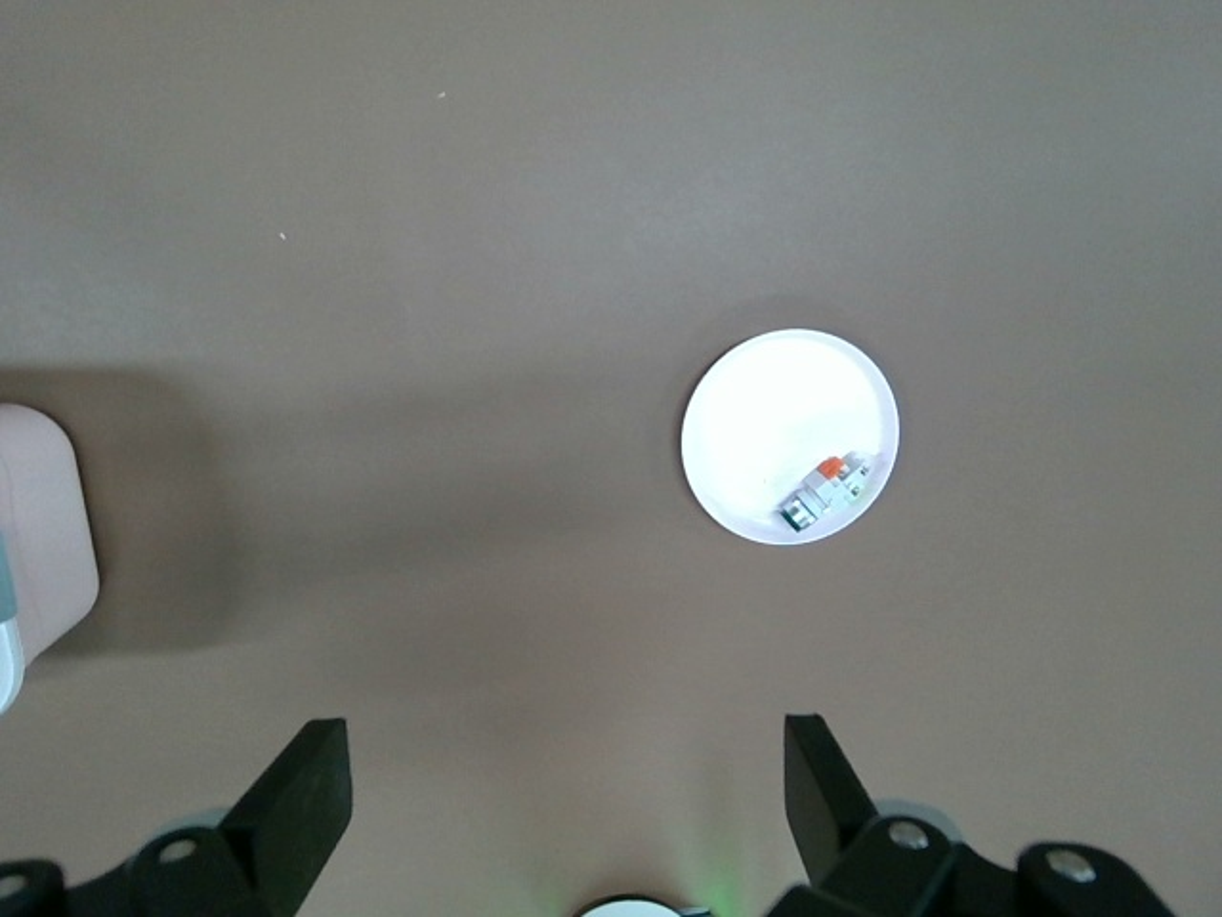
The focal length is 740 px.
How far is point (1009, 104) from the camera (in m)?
0.58
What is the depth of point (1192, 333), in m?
0.63
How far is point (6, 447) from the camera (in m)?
0.53
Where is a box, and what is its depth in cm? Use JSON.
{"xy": [39, 535], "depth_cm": 55.0}
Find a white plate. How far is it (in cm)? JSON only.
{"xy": [789, 436], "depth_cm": 63.3}
